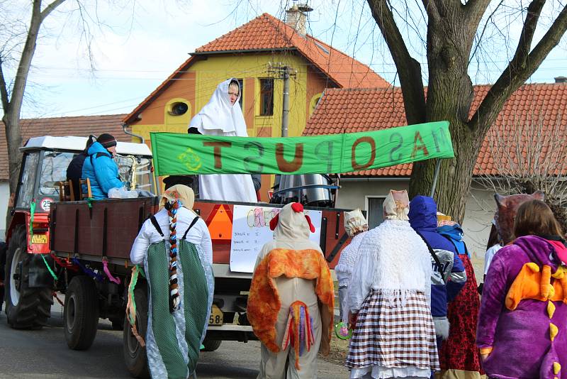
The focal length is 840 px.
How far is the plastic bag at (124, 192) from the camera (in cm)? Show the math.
Edge pixels: (107, 192), (138, 193)
Real size ≈ 34.1 cm
Apparent size = √((138 - 107)² + (193 - 192)²) = 31 px
Depth = focal length · real size / apparent size = 840 · 34.1 / 31 = 924.0 cm
